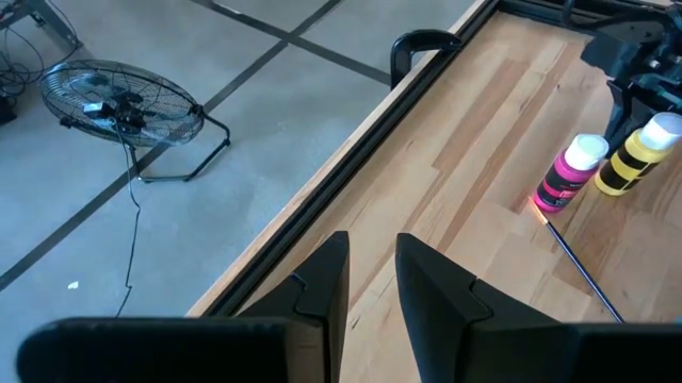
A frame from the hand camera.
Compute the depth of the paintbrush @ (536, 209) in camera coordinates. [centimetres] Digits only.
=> 37.4
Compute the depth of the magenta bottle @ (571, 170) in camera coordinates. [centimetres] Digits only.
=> 31.1
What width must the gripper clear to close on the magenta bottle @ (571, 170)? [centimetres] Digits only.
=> 3.4
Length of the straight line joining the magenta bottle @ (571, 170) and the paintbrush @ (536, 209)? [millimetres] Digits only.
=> 73
